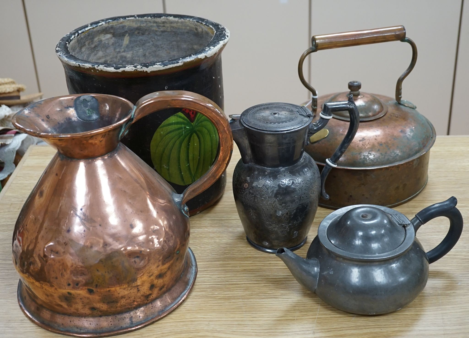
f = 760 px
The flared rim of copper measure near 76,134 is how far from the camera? Approx. 927 mm
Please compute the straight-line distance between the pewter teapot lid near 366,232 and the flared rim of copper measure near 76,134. Approx. 387 mm
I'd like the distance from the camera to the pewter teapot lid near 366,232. Approx. 971 mm
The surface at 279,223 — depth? Approx. 1103 mm
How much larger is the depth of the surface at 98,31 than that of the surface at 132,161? Approx. 267 mm
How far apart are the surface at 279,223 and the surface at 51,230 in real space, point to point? Approx. 332 mm
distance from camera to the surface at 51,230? Approx. 959 mm
